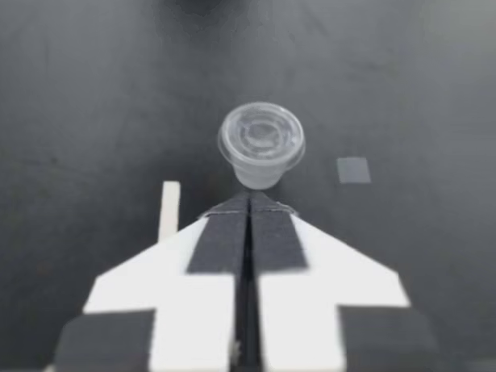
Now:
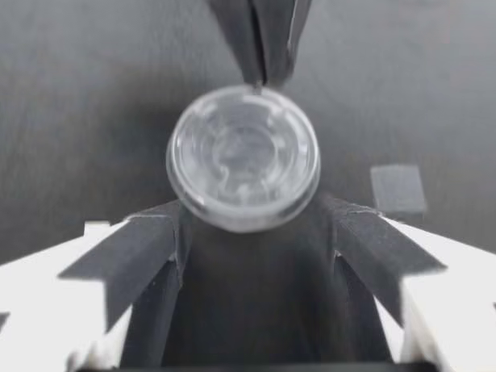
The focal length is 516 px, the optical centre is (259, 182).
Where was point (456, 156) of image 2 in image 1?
[386, 151]
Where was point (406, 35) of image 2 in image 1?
[358, 84]
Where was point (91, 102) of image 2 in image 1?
[168, 115]
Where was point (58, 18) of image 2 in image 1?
[147, 69]
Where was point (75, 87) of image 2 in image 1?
[158, 107]
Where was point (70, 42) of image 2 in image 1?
[155, 82]
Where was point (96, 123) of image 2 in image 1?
[171, 127]
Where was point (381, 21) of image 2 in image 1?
[343, 76]
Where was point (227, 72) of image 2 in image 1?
[249, 101]
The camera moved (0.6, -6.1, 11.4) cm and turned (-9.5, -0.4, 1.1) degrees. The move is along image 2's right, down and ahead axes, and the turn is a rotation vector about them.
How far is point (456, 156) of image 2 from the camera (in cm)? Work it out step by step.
In image 1: (386, 151)
Lens distortion: small
Corrected for the turn = (386, 151) rotated by (9.5, 0.4, -1.1) degrees = (392, 61)
Shift in y = 61 - 156 = -95 px
Pixels from centre = 61 - 182 = -121 px
Depth = (focal length * move down - pixels from centre * move ahead) / shift = (516 * (-6.1) - (-121) * 11.4) / (-95) = (-3147.6 - (-1379.4)) / (-95) = -1768.2 / (-95) = 18.6 cm
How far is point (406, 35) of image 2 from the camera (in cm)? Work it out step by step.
In image 1: (358, 84)
Lens distortion: small
Corrected for the turn = (358, 84) rotated by (9.5, 0.4, -1.1) degrees = (364, -11)
Shift in y = -11 - 35 = -46 px
Pixels from centre = -11 - 182 = -193 px
Depth = (focal length * move down - pixels from centre * move ahead) / shift = (516 * (-6.1) - (-193) * 11.4) / (-46) = (-3147.6 - (-2200.2)) / (-46) = -947.4 / (-46) = 20.6 cm
